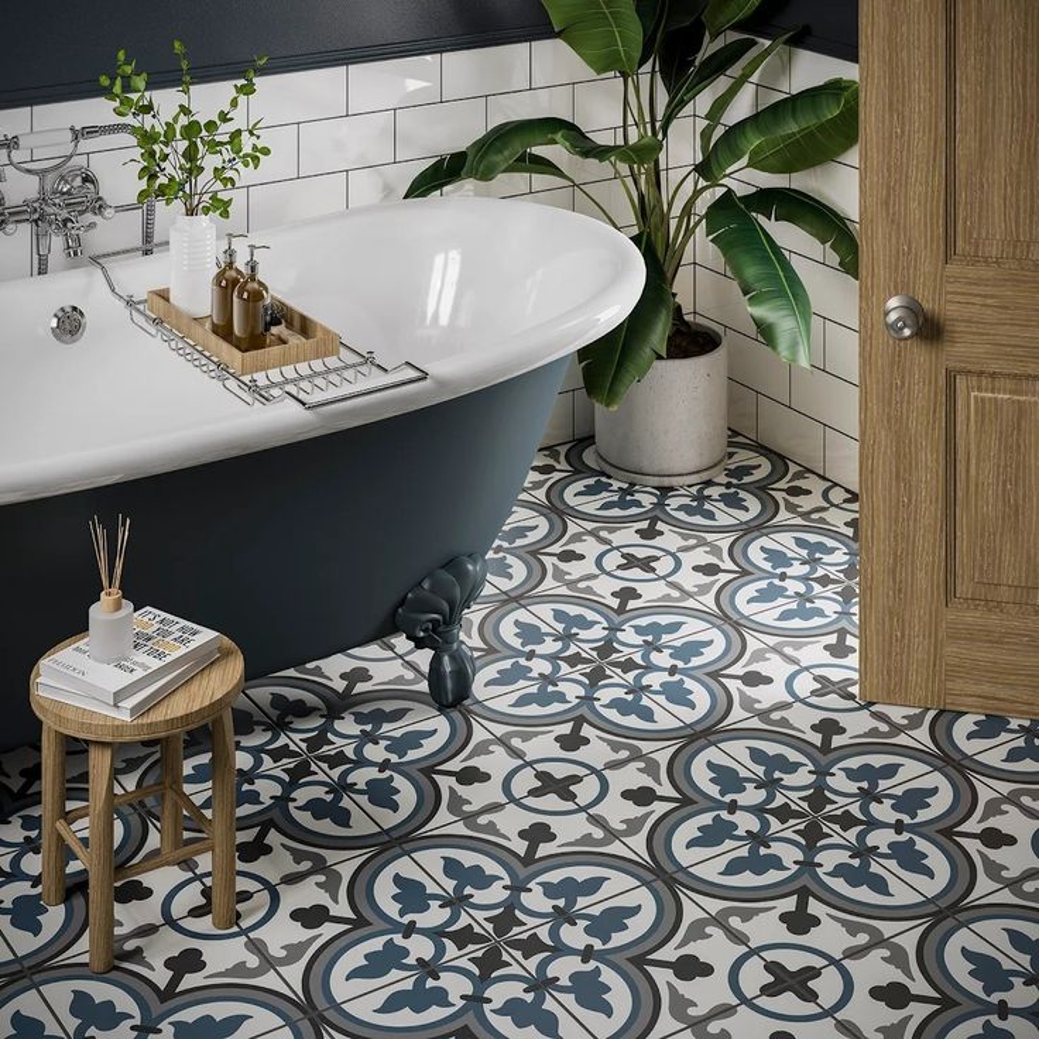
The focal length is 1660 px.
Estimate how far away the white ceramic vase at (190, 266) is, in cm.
364.6
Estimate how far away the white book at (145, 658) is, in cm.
270.5
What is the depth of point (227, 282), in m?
3.51
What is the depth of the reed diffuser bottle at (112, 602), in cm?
270.7
